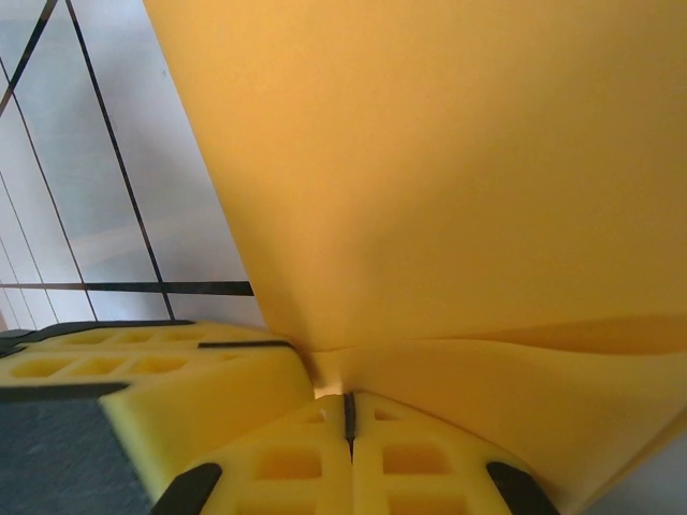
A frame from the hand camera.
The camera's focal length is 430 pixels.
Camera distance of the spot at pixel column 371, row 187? 2.8 inches.
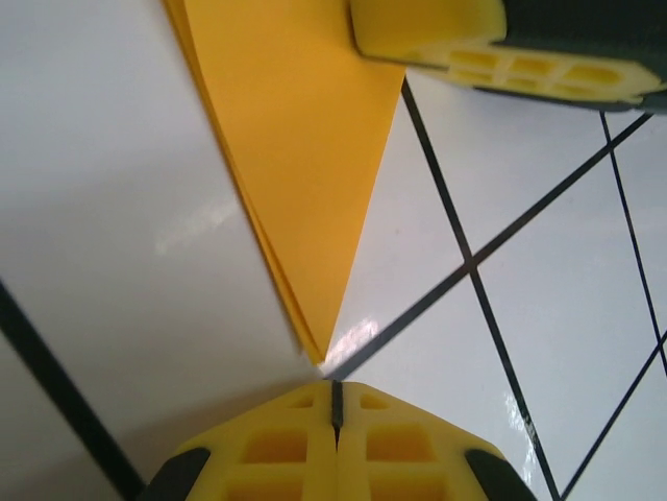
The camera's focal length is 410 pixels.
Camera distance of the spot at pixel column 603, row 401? 6.5 inches.
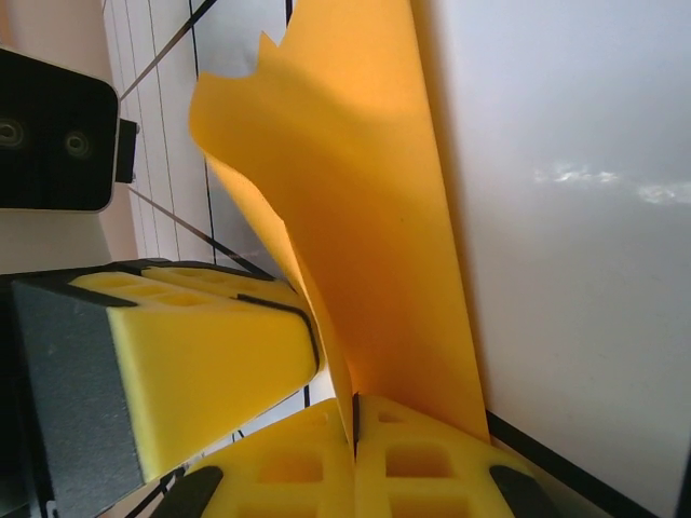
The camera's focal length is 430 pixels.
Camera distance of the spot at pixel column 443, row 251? 2.9 inches.
